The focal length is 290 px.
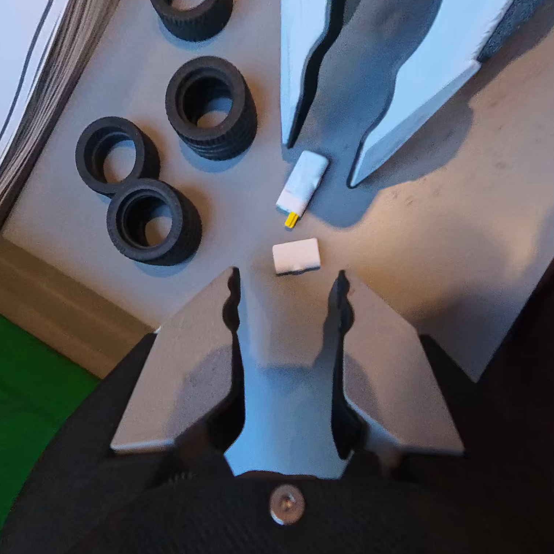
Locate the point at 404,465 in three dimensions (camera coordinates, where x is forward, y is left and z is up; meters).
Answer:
(0.057, -0.027, -0.040)

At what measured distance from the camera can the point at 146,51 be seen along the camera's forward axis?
18.5cm

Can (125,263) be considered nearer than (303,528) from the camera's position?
No

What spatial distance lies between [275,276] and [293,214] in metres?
0.035

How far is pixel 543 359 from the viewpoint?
14.3cm

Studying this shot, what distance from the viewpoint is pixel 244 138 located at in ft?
0.531

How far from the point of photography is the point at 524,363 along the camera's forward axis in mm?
146

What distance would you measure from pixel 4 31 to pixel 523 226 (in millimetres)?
292

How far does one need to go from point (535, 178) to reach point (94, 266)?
245 millimetres

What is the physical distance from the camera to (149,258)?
152 millimetres

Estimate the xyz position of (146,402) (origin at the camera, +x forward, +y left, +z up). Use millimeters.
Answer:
(71, 31, -31)

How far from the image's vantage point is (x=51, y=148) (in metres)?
0.192

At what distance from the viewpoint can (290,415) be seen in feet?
0.517

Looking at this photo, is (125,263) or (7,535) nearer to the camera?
(7,535)

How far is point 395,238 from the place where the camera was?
155 mm

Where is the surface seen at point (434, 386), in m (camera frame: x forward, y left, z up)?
(0.071, -0.040, -0.028)

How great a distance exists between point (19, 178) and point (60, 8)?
0.304 ft

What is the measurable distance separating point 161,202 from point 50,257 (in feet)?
0.261

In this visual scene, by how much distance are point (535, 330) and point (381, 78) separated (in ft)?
0.513

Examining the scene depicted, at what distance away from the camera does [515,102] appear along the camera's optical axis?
150 millimetres
